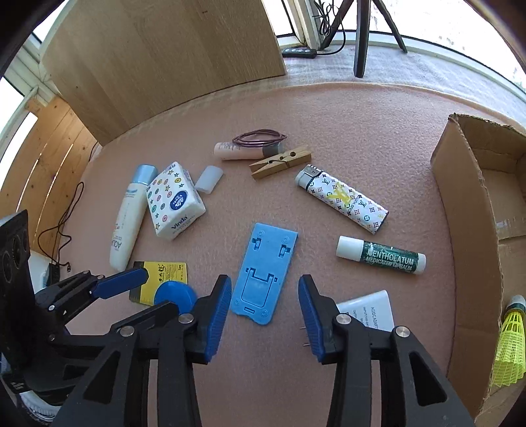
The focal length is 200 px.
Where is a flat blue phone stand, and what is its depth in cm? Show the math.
Pixel: (263, 273)
Edge pixels: (248, 317), (278, 227)
Span in the image = √((278 - 248)² + (317 - 227)²) = 95 px
True span ≈ 7.7 cm
Distance from the camera = focal length × true span / span in the image = 200 × 7.7 / 95 = 16.2 cm
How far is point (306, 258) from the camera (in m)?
0.15
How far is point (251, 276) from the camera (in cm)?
15.8
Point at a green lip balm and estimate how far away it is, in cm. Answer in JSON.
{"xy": [381, 256], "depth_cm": 12.3}
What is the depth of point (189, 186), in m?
0.20
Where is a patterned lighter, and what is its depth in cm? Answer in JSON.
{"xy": [342, 199], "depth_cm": 15.0}
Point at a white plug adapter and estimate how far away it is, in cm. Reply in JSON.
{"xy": [368, 309], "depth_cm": 10.8}
